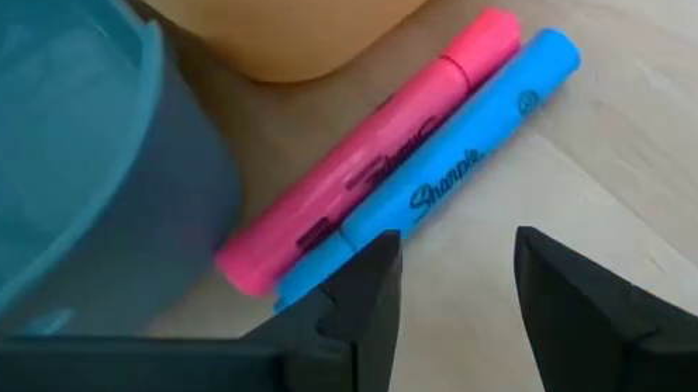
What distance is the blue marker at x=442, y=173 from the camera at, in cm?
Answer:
13.9 centimetres
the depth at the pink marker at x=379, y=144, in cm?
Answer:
14.5 centimetres
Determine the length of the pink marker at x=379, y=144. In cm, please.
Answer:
12.3 centimetres
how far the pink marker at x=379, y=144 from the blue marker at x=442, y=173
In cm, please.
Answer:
2.3 centimetres
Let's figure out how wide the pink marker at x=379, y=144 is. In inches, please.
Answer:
0.7 inches
